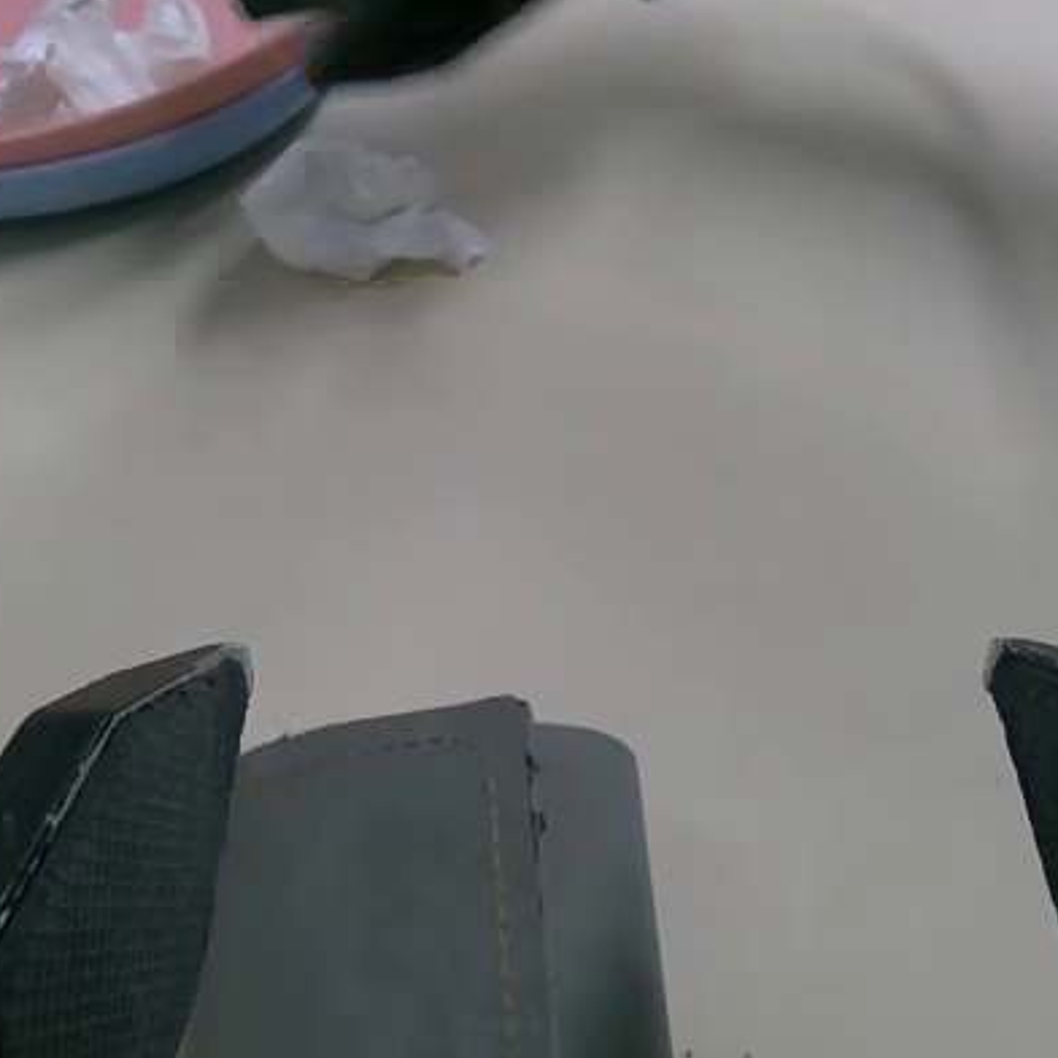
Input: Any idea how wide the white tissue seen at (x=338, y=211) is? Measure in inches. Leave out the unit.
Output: 1.2
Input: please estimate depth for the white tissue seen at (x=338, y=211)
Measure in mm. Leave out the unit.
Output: 268
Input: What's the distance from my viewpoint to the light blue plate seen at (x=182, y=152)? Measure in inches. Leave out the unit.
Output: 10.9
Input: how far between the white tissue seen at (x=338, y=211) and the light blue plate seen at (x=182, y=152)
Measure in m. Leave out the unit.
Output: 0.048
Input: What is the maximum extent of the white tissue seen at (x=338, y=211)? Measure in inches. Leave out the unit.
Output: 2.4
